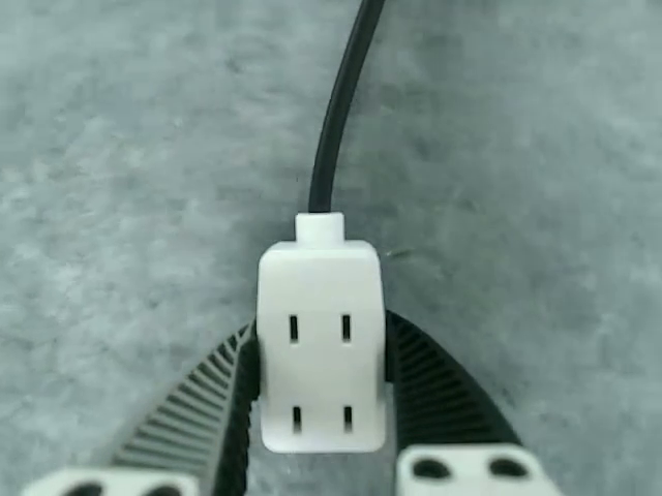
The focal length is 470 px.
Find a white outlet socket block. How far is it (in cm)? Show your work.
Pixel: (321, 297)
Endpoints: (319, 214), (322, 452)
Apparent size = √((322 − 319)² + (452 − 214)²) = 238 px
Actual size ≈ 5.6 cm
Depth = focal length × actual size ÷ apparent size = 470 × 5.6 ÷ 238 = 11.1 cm
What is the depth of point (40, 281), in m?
0.126
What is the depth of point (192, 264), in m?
0.128
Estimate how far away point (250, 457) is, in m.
0.135
